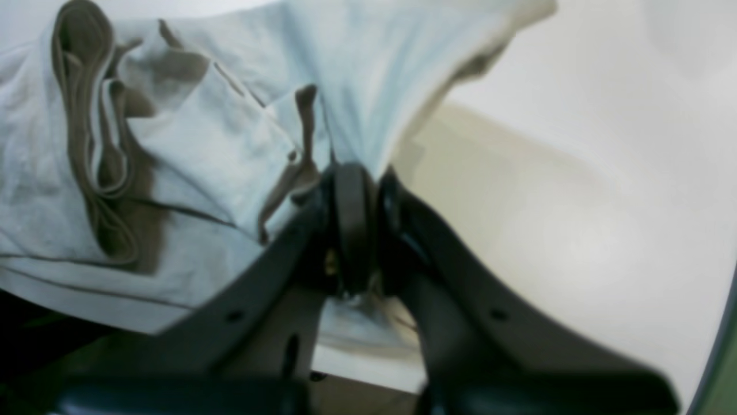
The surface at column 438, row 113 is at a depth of 18.8 cm.
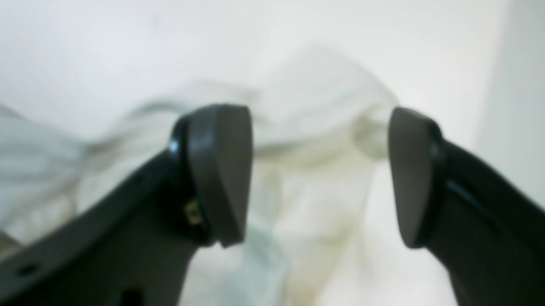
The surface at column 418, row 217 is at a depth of 8.5 cm.
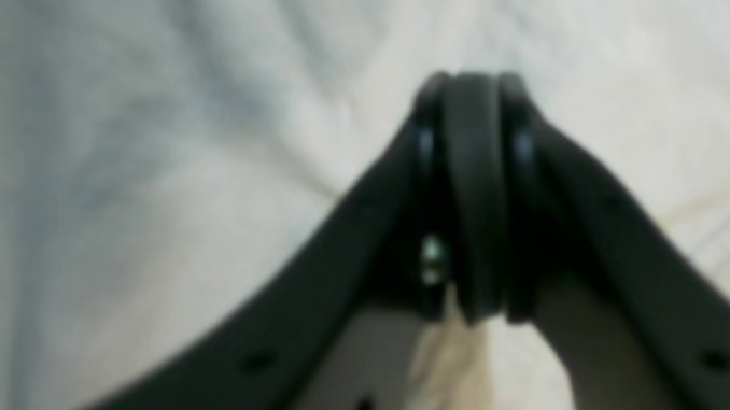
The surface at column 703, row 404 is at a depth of 4.8 cm.
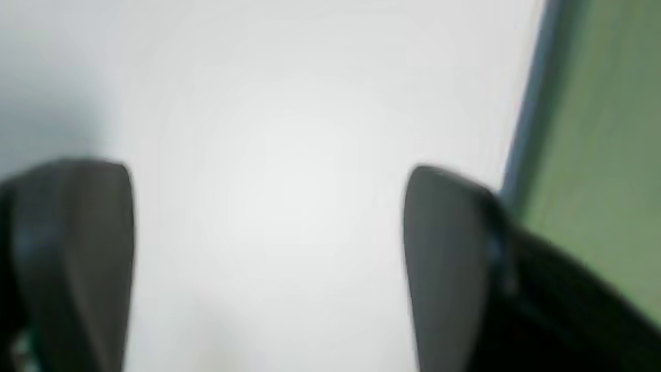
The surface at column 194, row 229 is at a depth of 17.2 cm.
